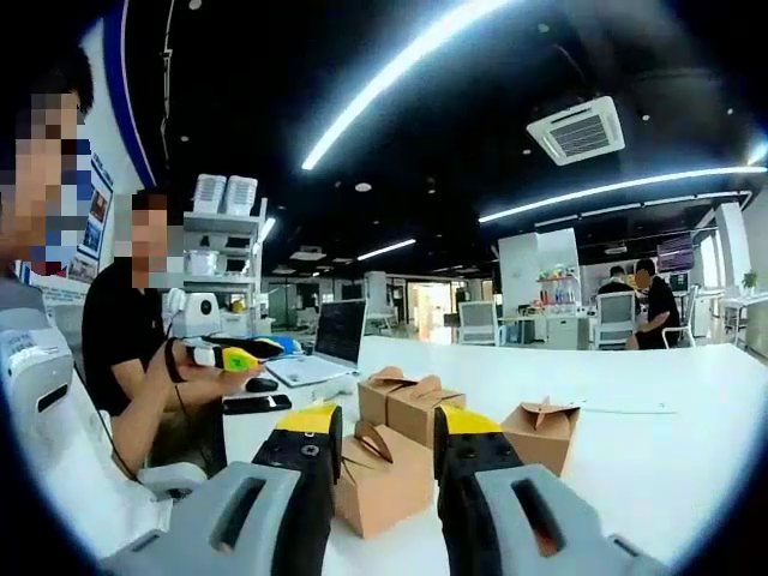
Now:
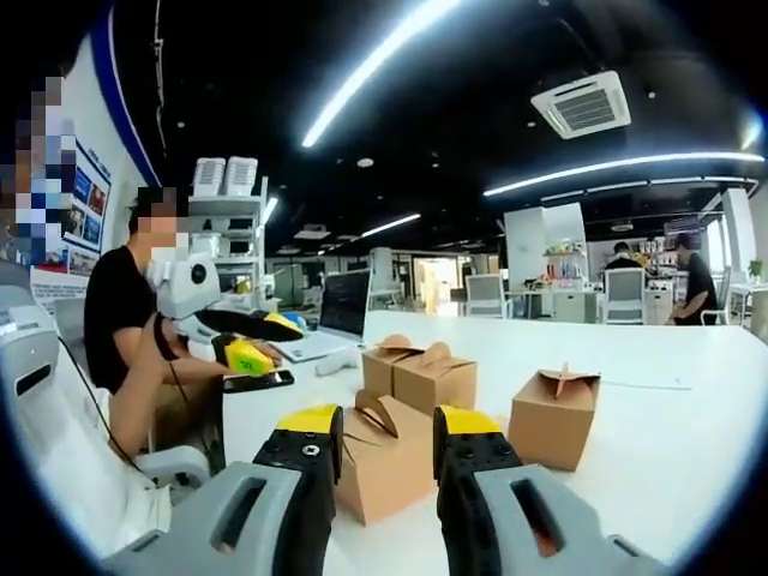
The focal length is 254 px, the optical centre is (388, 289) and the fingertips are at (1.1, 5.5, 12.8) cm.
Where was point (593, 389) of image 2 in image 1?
[572, 420]
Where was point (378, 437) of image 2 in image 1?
[374, 461]
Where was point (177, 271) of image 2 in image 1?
[191, 305]
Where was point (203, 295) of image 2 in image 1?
[209, 324]
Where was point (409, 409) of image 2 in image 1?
[403, 438]
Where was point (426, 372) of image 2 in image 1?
[418, 403]
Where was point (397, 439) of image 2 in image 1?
[392, 464]
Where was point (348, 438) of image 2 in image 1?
[348, 461]
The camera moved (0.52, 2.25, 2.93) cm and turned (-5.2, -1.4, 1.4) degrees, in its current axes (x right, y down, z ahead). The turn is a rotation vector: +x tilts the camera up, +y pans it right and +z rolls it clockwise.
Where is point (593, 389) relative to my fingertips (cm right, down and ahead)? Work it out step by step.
In image 1: (572, 420)
Lens distortion: too large to triangulate
Depth ≈ 19.4 cm
Right of the camera ≈ 22.7 cm
Down from the camera ≈ 11.0 cm
Offset = (right, down, depth) − fingertips = (22.7, 11.0, 19.4) − (1.1, 5.5, 12.8) = (21.6, 5.5, 6.6) cm
Between the fingers? no
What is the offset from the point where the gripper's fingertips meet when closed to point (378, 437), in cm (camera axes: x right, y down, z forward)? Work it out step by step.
In image 1: (374, 461)
Lens distortion: too large to triangulate
Depth ≈ 18.5 cm
Right of the camera ≈ -0.8 cm
Down from the camera ≈ 12.3 cm
Offset = (right, down, depth) − fingertips = (-0.8, 12.3, 18.5) − (1.1, 5.5, 12.8) = (-1.9, 6.8, 5.7) cm
Between the fingers? no
